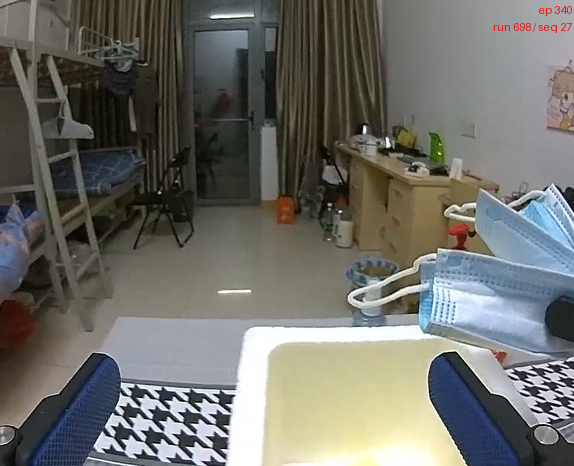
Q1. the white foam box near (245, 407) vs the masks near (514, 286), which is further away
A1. white foam box

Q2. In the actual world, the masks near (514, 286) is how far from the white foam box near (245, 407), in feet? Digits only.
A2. 0.5

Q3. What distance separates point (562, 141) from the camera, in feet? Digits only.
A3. 4.4

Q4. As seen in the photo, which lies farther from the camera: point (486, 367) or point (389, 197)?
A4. point (389, 197)

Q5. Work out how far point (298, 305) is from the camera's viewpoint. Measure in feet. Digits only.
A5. 6.8

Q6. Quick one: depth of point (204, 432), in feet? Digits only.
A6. 1.1

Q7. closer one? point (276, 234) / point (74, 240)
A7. point (74, 240)

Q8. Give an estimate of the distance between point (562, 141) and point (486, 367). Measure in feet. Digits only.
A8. 5.4

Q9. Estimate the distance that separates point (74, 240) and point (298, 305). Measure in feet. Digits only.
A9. 5.0

